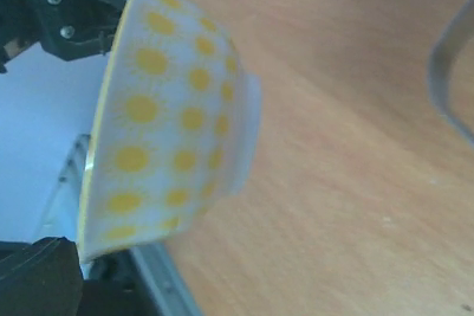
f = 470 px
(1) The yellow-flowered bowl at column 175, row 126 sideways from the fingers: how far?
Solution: The TCP must translate sideways to align with the yellow-flowered bowl at column 175, row 126, by 1.4 inches left.
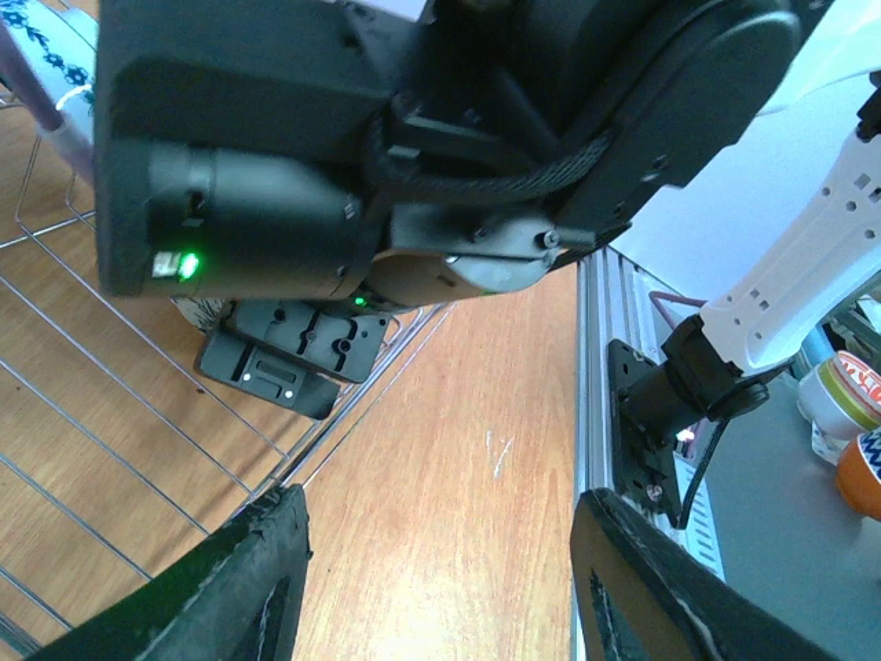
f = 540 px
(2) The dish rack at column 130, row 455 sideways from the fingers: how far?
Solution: The TCP must translate sideways to align with the dish rack at column 130, row 455, by 6.6 inches left.
